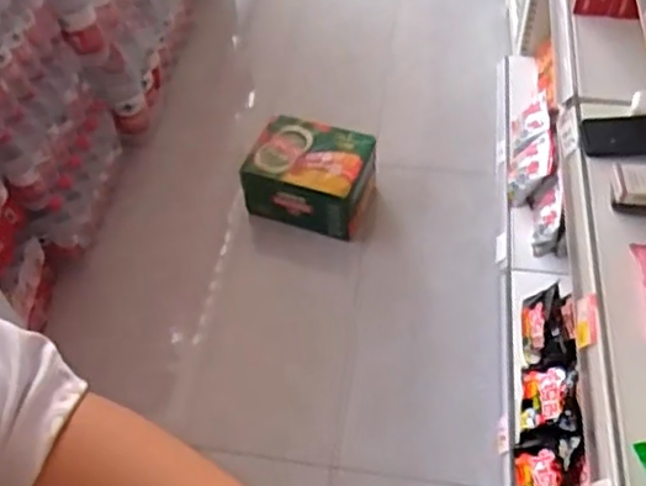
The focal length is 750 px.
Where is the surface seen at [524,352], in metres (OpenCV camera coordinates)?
(0.389, 0.208, 1.484)

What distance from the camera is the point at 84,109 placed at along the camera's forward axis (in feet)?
5.547

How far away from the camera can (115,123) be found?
72.04 inches

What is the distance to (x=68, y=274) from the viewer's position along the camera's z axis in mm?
1722

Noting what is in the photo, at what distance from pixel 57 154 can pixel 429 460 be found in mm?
998

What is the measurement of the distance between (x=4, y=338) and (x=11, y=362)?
0.017 metres

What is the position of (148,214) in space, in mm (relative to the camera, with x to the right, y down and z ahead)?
(-457, -77, 1964)

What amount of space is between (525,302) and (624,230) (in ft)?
1.642

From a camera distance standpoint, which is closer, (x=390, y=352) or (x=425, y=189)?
(x=390, y=352)

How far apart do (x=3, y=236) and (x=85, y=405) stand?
1208 mm

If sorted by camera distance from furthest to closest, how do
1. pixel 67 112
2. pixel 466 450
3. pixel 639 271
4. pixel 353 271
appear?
1. pixel 353 271
2. pixel 67 112
3. pixel 466 450
4. pixel 639 271

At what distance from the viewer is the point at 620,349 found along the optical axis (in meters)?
0.970

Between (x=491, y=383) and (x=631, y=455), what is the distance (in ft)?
2.084

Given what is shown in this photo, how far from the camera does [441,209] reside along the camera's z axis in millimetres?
1902

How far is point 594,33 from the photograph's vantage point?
52.00 inches

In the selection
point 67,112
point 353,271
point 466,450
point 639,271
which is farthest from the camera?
point 353,271

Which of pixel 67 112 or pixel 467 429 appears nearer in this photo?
pixel 467 429

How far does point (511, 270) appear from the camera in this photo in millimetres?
1629

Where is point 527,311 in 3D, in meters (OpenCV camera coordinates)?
(0.404, 0.133, 1.514)

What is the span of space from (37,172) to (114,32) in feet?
1.333

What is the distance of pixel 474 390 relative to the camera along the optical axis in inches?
60.59

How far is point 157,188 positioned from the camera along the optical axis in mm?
2032

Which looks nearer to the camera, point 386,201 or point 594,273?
point 594,273
